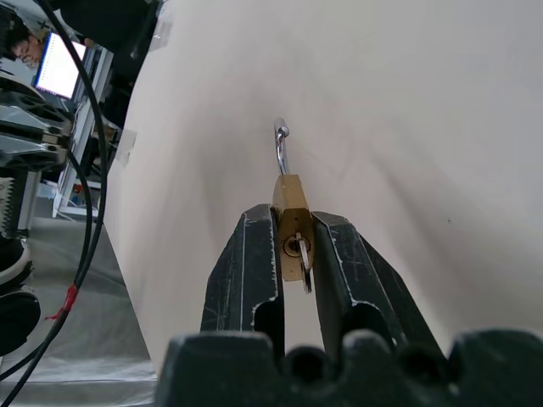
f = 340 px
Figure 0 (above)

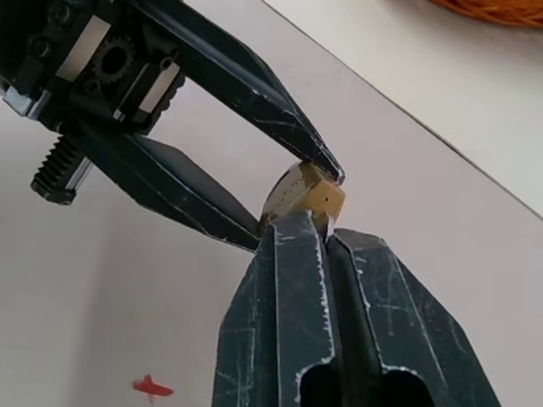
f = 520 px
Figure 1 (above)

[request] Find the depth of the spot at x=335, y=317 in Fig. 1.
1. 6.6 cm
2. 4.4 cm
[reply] 1
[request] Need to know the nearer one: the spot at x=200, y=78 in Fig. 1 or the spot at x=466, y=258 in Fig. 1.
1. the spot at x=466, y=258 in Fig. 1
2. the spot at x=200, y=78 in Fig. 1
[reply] 2
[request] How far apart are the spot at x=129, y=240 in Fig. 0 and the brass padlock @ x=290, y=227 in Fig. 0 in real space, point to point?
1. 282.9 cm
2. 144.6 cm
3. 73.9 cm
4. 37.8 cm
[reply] 4
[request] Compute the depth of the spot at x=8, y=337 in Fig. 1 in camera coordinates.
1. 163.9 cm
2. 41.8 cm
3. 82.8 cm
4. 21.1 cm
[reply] 4
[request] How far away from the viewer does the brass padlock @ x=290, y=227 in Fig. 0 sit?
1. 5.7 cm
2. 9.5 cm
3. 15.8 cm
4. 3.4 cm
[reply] 2
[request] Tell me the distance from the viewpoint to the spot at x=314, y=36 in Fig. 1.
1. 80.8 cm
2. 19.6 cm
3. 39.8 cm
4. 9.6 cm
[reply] 3
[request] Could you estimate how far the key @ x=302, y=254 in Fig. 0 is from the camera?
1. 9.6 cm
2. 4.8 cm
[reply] 1
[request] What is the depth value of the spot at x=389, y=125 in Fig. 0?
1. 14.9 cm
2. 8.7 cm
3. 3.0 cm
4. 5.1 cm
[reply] 1
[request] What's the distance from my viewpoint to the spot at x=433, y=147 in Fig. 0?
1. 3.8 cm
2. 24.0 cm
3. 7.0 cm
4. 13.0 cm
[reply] 4
